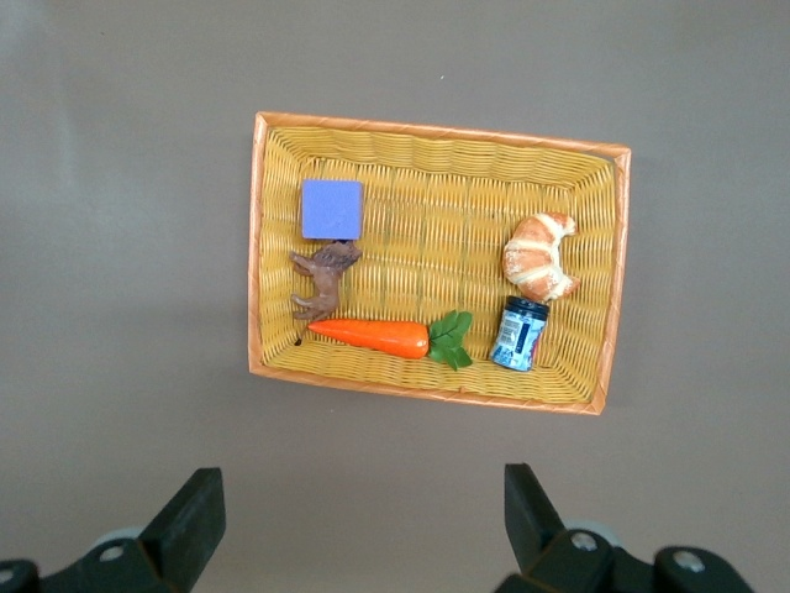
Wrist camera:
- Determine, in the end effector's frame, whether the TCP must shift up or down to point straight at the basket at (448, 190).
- up
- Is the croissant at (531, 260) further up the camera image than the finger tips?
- yes
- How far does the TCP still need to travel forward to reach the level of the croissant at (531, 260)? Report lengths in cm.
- 36.0 cm
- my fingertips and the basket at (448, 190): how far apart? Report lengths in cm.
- 44.0 cm
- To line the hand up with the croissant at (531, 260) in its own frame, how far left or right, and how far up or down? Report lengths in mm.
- right 158 mm, up 60 mm
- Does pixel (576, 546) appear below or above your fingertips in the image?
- below
